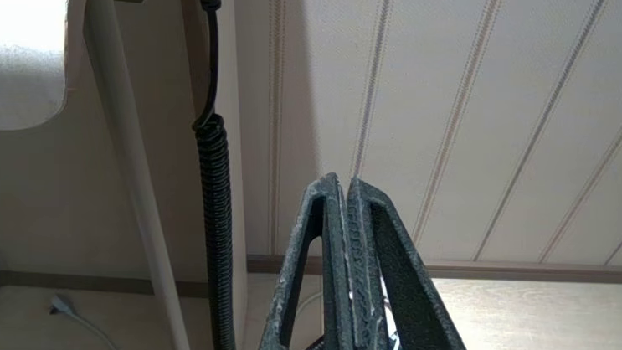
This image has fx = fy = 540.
Question: is the spot at (442, 151) behind the spot at (533, 322) depth-wise
True or false?
Answer: False

Question: Which is at a greater distance from the camera, the spot at (33, 337) or the spot at (555, 23)?
Answer: The spot at (33, 337)

Question: Depth reading at the spot at (576, 322)?
Answer: Around 102.4 centimeters

Question: Say the depth of the spot at (56, 220).
Answer: Around 93.2 centimeters

